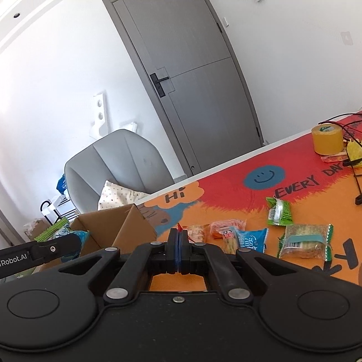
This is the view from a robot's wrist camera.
Along the camera's viewing axis, the biscuit pack at (305,242) is 23 cm out.
The yellow tape roll at (327,139) has a depth from the camera of 37 cm.
The range from the camera to the colourful mat at (229,184) is 47 cm.
The camera sees the point at (194,285) at a depth of 27 cm.
The image puts the point at (247,77) at a depth of 163 cm.
Of the point at (147,60) and the point at (250,147), the one in front from the camera's view is the point at (147,60).
In this image, the depth of the point at (247,145) is roughly 204 cm.
The camera depth at the point at (18,136) is 177 cm.
